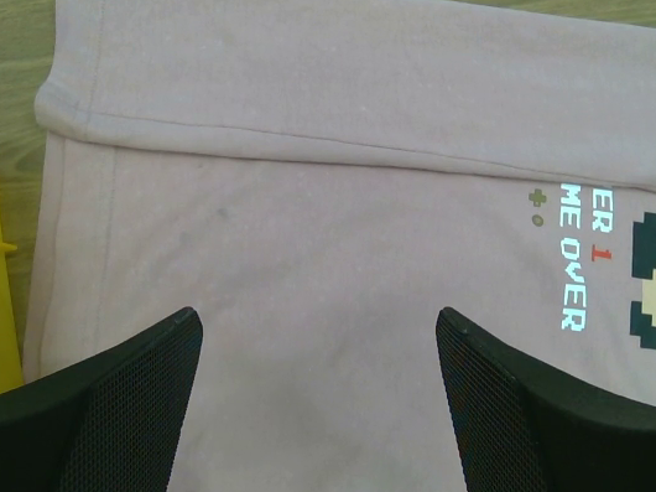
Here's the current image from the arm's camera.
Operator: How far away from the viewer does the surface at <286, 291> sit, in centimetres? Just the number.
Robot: 26.6
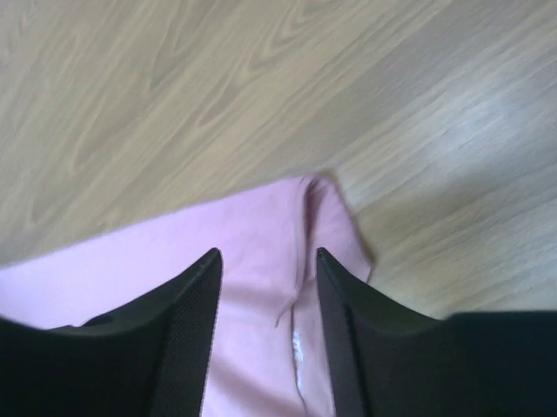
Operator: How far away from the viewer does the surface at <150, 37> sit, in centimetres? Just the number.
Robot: 28.2
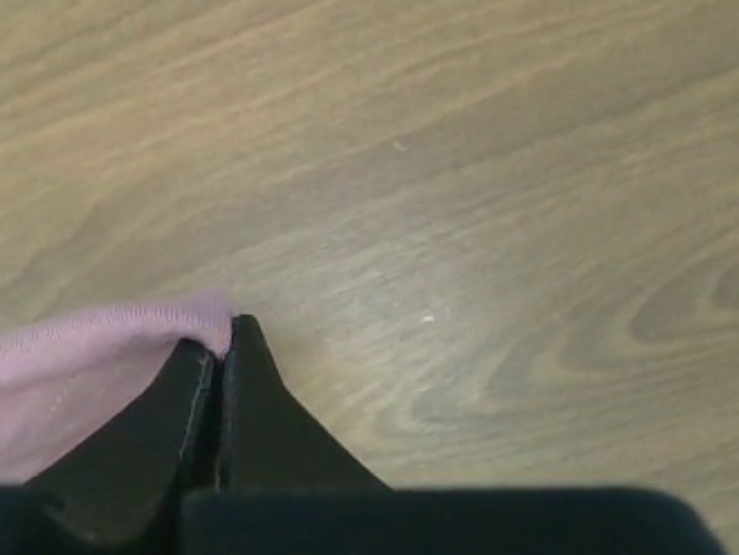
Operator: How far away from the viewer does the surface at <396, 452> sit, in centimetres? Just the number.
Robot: 25.2
